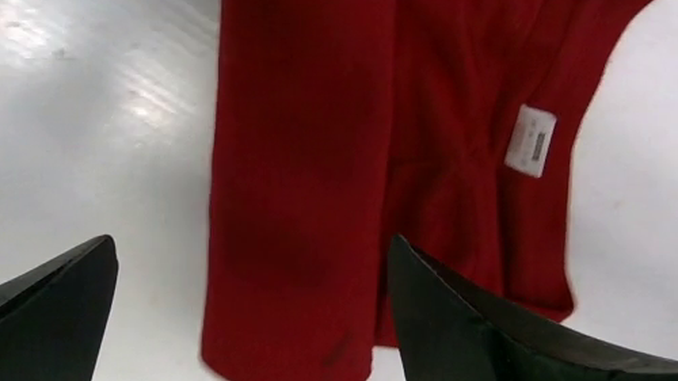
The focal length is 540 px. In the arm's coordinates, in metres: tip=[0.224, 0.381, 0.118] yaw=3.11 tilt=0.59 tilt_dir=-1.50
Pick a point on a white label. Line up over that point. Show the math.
White label: pixel (530, 141)
Where the gripper would land: (269, 184)
Offset right in the picture ≈ 0.115 m
Offset up in the picture ≈ 0.010 m
Picture right, in the arm's axes = (cos(yaw), sin(yaw)) = (cos(3.11), sin(3.11)) = (-1.000, 0.032)
Picture up, in the arm's axes = (-sin(yaw), cos(yaw)) = (-0.032, -1.000)
Move = offset right × picture right + offset up × picture up = 0.115 × (-1.000, 0.032) + 0.010 × (-0.032, -1.000) = (-0.115, -0.006) m
Target = tip + move = (0.224, 0.381) + (-0.115, -0.006) = (0.109, 0.375) m
Distance to move = √((-0.115)² + (-0.006)²) = 0.115 m
Lined up already (within 0.02 m)? 0.115 ≥ 0.02, so no
